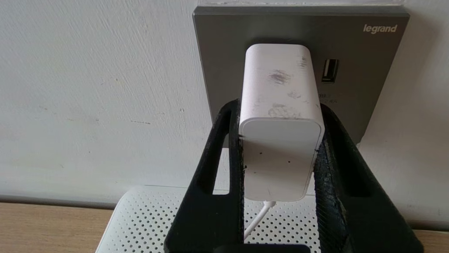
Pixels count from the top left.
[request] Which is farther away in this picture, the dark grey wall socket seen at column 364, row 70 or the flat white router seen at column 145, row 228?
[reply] The flat white router.
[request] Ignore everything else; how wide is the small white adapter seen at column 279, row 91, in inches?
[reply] About 1.1 inches across.
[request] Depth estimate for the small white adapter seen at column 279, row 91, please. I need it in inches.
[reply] The camera is 4.1 inches from the small white adapter seen at column 279, row 91.
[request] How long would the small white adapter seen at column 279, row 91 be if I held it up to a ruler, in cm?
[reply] 7.1 centimeters.
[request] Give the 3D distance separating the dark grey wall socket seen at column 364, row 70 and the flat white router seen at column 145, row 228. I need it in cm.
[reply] It's about 19.9 centimeters.
